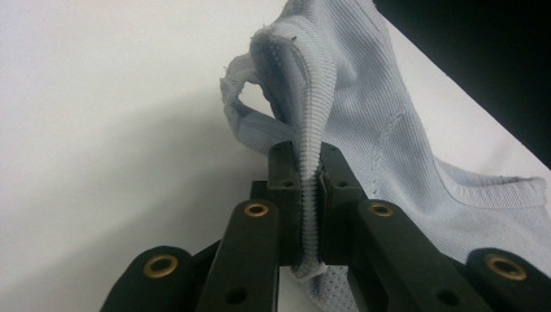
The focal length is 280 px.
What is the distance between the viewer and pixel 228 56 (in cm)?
24.7

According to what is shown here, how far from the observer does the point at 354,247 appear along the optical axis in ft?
0.25

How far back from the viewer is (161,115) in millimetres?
195

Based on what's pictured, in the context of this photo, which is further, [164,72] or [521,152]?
[521,152]

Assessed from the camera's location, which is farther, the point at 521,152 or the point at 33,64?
the point at 521,152

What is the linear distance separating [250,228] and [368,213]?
30 millimetres

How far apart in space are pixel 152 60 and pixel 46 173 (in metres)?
0.11

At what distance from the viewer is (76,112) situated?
0.17 m

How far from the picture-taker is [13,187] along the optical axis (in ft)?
0.47

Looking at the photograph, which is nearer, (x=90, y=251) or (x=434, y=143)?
(x=90, y=251)

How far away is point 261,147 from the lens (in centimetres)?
13.1

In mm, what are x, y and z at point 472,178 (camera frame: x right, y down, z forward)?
(169, 19, 241)

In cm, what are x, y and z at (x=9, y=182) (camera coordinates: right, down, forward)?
(-13.7, 1.3, 14.4)

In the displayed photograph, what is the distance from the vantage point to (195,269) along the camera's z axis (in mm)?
61

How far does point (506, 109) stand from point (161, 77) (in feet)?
1.46

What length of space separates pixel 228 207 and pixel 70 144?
0.10m

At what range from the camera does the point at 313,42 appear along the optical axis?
0.09m

